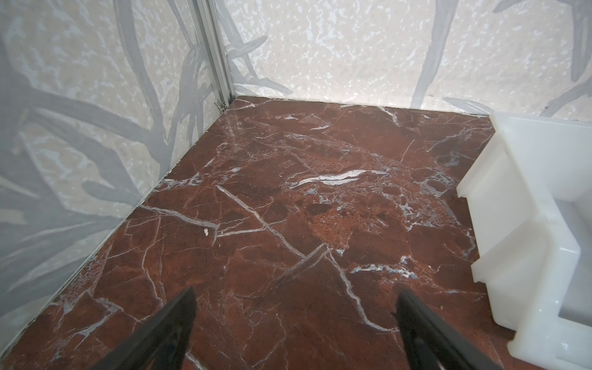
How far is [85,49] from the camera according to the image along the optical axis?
9.12 inches

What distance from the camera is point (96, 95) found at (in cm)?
24.7

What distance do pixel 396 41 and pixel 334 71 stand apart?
0.354 ft

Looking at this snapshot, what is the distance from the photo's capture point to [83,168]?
244 mm

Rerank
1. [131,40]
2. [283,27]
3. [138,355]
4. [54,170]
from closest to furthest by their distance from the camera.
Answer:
[138,355], [54,170], [131,40], [283,27]

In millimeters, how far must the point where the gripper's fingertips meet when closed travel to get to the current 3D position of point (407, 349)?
49

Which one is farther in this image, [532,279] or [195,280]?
[195,280]

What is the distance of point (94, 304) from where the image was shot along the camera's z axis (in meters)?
0.177

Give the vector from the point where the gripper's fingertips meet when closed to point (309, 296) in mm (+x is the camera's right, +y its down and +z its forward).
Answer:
(12, 37, 79)

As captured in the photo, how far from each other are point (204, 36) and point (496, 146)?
457 mm

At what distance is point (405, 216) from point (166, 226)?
0.839 feet

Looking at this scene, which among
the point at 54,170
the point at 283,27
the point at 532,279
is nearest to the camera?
the point at 532,279

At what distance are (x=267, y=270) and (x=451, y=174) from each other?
24.3 cm

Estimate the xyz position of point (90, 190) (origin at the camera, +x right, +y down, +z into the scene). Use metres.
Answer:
(-0.250, 0.008, 0.254)

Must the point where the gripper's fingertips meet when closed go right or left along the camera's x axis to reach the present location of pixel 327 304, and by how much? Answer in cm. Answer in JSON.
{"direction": "right", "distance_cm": 2.7}

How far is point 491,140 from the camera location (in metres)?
0.189

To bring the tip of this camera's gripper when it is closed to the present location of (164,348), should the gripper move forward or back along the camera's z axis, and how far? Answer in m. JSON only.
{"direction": "back", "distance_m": 0.017}

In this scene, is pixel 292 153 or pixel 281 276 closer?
pixel 281 276

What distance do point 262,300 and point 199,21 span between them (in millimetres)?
430

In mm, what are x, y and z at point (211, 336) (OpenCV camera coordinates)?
(-63, 109, 158)

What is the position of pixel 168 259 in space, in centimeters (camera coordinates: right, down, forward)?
(-12.2, 6.8, 20.0)

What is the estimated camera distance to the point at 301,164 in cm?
28.3

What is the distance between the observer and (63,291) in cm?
18.6

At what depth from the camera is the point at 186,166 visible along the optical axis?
291 millimetres

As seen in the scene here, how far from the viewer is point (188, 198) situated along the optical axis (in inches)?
9.89

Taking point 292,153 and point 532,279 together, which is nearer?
point 532,279

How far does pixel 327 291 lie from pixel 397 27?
0.379 m
